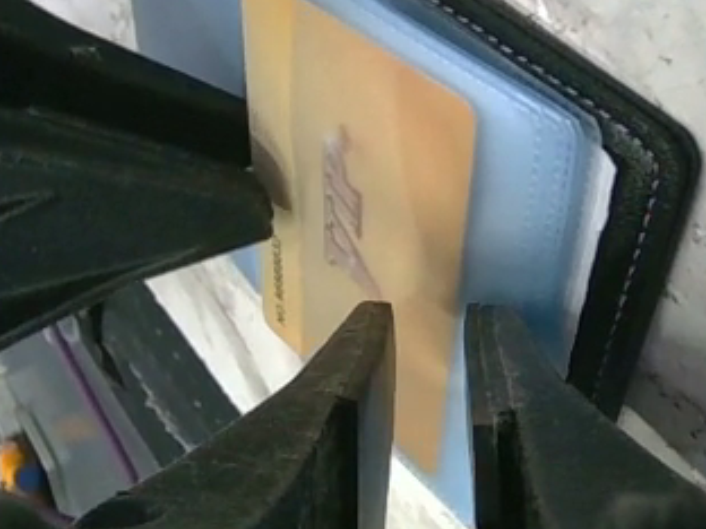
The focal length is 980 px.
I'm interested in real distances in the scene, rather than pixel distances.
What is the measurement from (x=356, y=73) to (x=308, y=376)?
0.189 feet

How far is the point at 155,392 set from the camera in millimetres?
415

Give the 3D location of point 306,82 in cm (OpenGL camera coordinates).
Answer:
(-0.7, 3.0, -16.3)

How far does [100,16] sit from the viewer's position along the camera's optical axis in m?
0.288

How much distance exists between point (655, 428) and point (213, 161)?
3.59 inches

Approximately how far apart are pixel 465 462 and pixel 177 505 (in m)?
0.104

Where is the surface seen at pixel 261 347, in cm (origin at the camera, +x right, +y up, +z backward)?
(-2.4, -2.3, -28.0)

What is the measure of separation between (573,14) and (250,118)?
0.078 meters

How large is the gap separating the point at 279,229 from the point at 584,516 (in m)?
0.124

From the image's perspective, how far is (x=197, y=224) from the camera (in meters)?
0.180

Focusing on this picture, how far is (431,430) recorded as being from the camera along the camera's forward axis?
0.179 m

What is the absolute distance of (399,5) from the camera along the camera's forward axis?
0.141 m

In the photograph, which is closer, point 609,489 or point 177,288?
point 609,489

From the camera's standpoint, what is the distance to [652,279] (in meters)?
0.122

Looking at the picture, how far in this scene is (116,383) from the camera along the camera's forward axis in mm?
469

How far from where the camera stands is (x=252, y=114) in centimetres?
18.2

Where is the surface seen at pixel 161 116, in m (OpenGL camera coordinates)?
(-0.034, 0.027, -0.183)

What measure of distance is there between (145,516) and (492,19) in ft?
0.271

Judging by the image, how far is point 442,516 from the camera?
0.712ft
